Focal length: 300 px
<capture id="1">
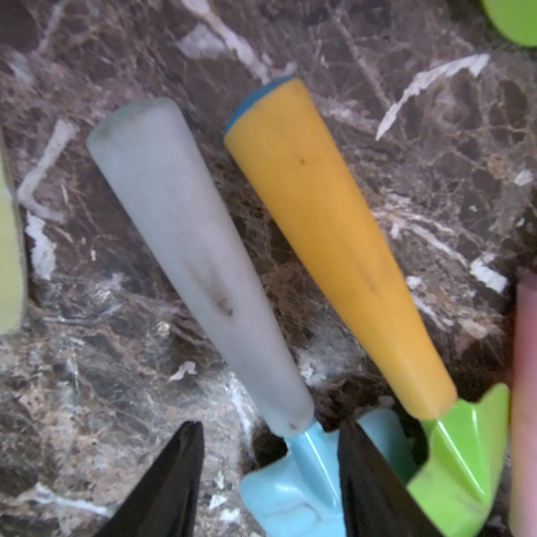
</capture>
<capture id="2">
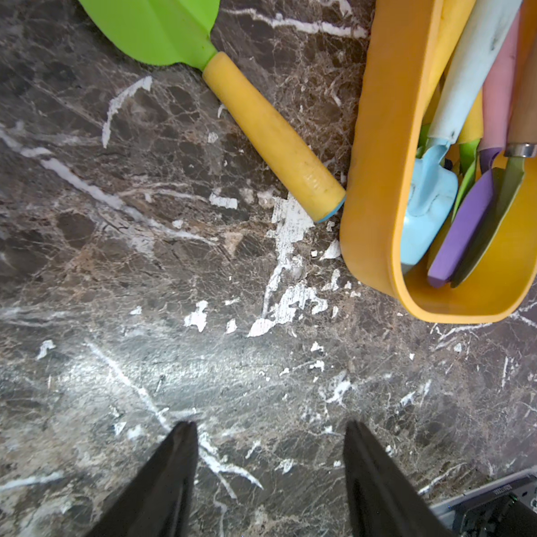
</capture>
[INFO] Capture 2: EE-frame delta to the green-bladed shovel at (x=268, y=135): 0.00 m to the left, 0.07 m up and 0.12 m forward.
